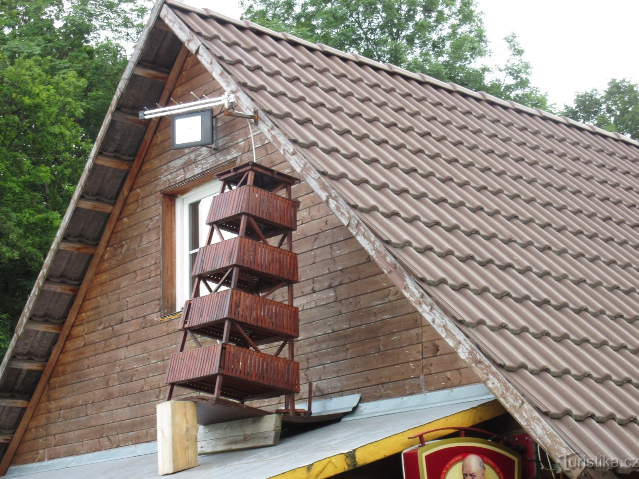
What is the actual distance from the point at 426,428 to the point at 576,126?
6408 mm

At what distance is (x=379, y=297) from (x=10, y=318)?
17062mm

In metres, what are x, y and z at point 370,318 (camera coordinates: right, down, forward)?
(0.41, 0.62, 7.30)

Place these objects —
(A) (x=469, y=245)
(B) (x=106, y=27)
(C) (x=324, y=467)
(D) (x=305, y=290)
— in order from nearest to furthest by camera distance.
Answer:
(C) (x=324, y=467), (A) (x=469, y=245), (D) (x=305, y=290), (B) (x=106, y=27)

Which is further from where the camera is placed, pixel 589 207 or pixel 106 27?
pixel 106 27

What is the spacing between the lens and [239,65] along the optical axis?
24.7ft

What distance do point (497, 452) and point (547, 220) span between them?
8.31ft

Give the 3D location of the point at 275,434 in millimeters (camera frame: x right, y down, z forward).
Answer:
(-310, 1377, 6534)

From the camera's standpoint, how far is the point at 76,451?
9998 millimetres

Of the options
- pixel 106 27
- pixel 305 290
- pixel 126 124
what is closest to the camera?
pixel 305 290

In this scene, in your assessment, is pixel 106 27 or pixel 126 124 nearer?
pixel 126 124

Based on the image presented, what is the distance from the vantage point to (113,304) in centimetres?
1008

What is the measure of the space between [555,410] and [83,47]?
88.2 feet

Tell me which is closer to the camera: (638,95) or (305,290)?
(305,290)

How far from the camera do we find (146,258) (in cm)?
976

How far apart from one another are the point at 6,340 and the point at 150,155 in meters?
11.9

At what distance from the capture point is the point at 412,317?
7.00 meters

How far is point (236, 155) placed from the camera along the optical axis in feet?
29.6

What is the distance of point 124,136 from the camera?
9.81 m

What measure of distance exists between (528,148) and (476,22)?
26212 mm

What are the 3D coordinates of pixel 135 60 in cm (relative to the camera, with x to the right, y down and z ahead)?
(-182, -177, 920)

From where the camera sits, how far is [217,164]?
916 cm

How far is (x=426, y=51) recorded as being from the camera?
31.9m
